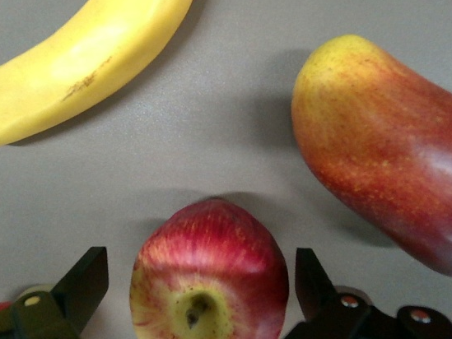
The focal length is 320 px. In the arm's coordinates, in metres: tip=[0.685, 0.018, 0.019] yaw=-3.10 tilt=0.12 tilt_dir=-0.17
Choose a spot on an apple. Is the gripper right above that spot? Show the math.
Apple: at (211, 276)
Where the gripper would land: (201, 265)
Gap right in the image: about 0.012 m
Gap up in the image: about 0.015 m (measured in the arm's xy plane; from this camera angle, the point appears below the landing spot)
Image right, in the arm's axes = (cos(yaw), sin(yaw)) = (cos(-3.10), sin(-3.10)) = (-0.999, -0.042)
Image up, in the arm's axes = (-sin(yaw), cos(yaw)) = (0.042, -0.999)
Move = gap right * image right + gap up * image up = 0.012 * (-0.999, -0.042) + 0.015 * (0.042, -0.999) = (-0.011, -0.015) m
Target = tip + move = (0.685, 0.018) + (-0.011, -0.015) = (0.674, 0.003) m
Length of the move = sqrt((-0.011)^2 + (-0.015)^2) = 0.019 m
Lined up (within 0.02 m)? 0.019 < 0.02, so yes
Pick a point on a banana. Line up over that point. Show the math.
Banana: at (132, 16)
Where the gripper would land: (201, 265)
Gap right in the image: about -0.025 m
Gap up in the image: about 0.122 m
Image right, in the arm's axes = (cos(yaw), sin(yaw)) = (cos(-3.10), sin(-3.10)) = (-0.999, -0.042)
Image up, in the arm's axes = (-sin(yaw), cos(yaw)) = (0.042, -0.999)
Move = gap right * image right + gap up * image up = -0.025 * (-0.999, -0.042) + 0.122 * (0.042, -0.999) = (0.030, -0.121) m
Target = tip + move = (0.685, 0.018) + (0.030, -0.121) = (0.715, -0.103) m
Length of the move = sqrt(0.030^2 + (-0.121)^2) = 0.125 m
Already lined up (within 0.02 m)? 0.125 >= 0.02, so no
